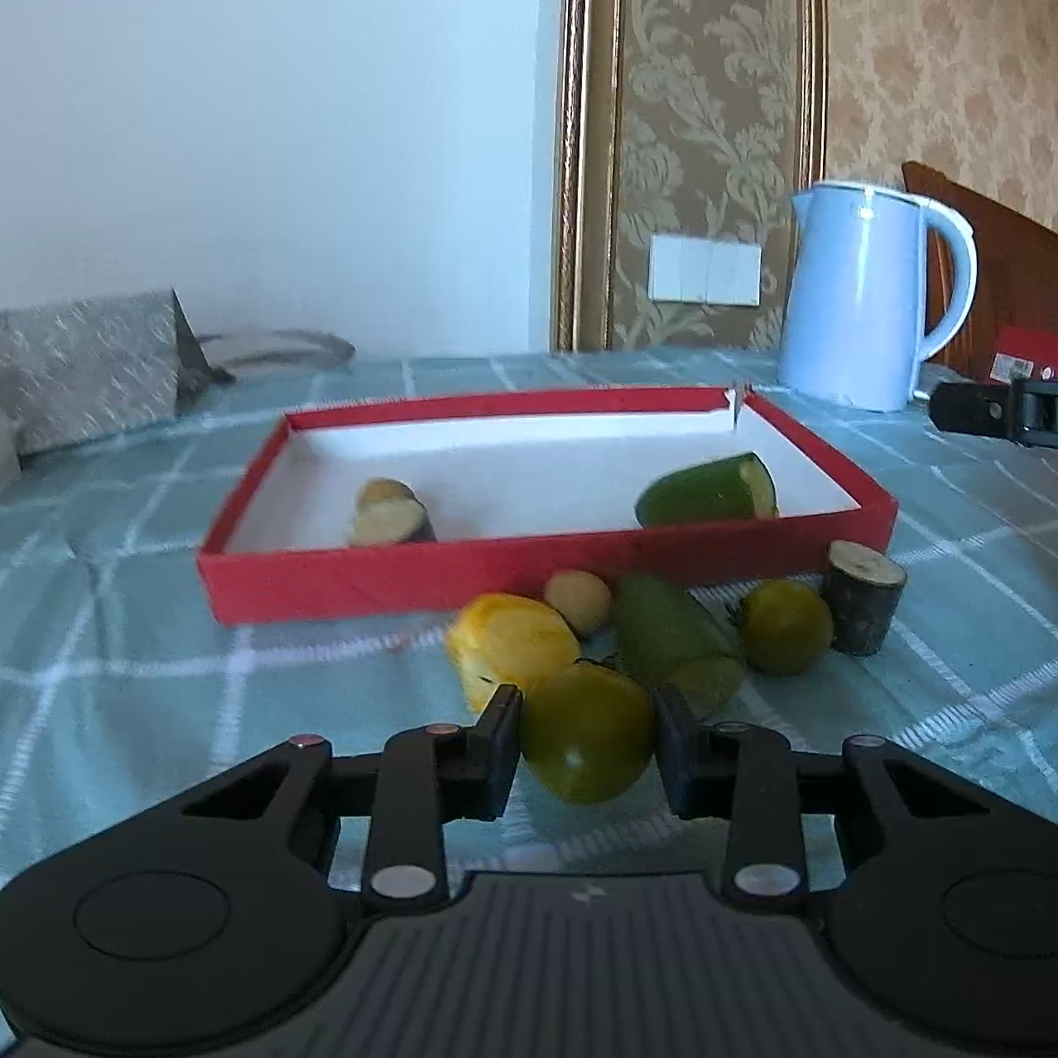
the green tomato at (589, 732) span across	3.1 cm.
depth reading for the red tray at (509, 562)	23.7 cm.
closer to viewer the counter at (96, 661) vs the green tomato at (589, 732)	The green tomato.
